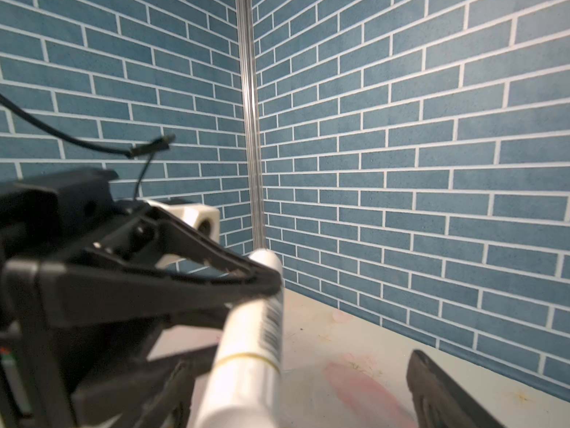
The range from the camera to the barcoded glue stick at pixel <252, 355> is 8.7 cm.
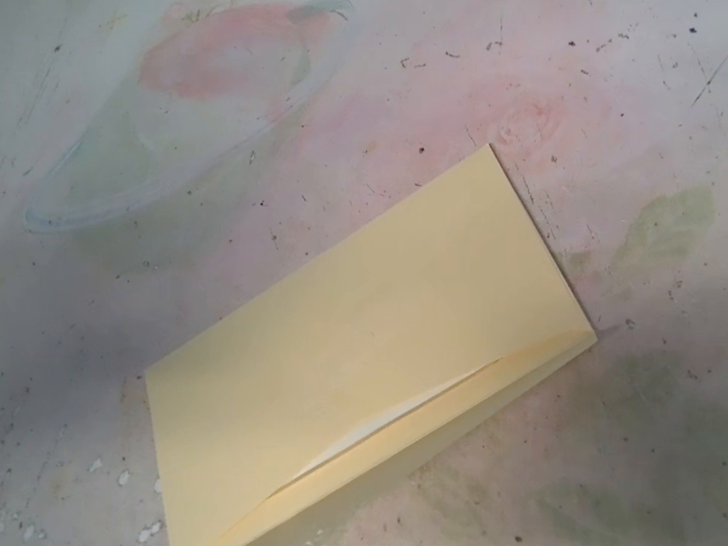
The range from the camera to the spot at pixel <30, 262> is 42.6 cm.
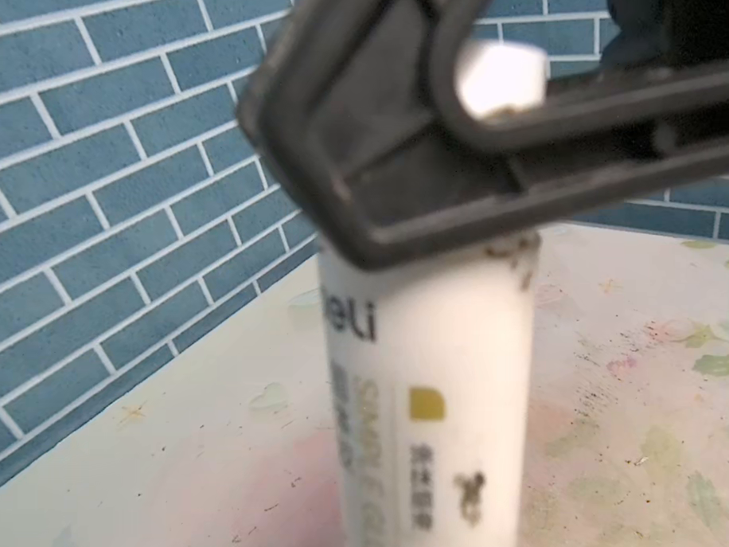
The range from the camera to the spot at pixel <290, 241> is 75.3 cm.
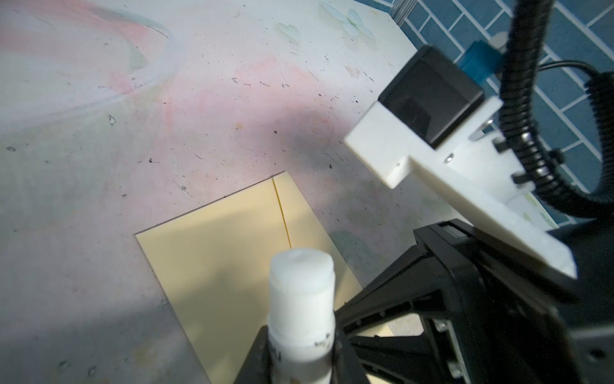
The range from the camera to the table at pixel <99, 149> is 13.2 cm.
